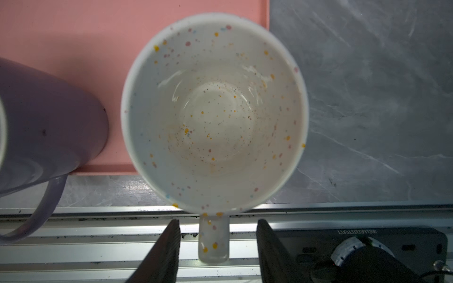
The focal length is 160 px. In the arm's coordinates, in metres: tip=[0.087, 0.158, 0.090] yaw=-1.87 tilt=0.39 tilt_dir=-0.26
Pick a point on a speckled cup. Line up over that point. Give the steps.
Speckled cup: at (214, 102)
Where the gripper would land: (219, 227)
Error right in the picture ≈ -0.005 m
Error up in the picture ≈ 0.077 m
Picture right, in the arm's axes = (cos(yaw), sin(yaw)) = (cos(-1.87), sin(-1.87)) = (-0.295, -0.956)
Picture up, in the arm's axes = (-sin(yaw), cos(yaw)) = (0.956, -0.295)
Move = error right * picture right + error up * picture up = -0.005 * (-0.295, -0.956) + 0.077 * (0.956, -0.295) = (0.075, -0.018) m
Target = tip + move = (0.087, 0.158) + (0.075, -0.018) = (0.162, 0.140) m
Length of the move = sqrt(0.075^2 + (-0.018)^2) = 0.077 m
Lined up before moving (within 0.02 m)? 0.077 >= 0.02, so no
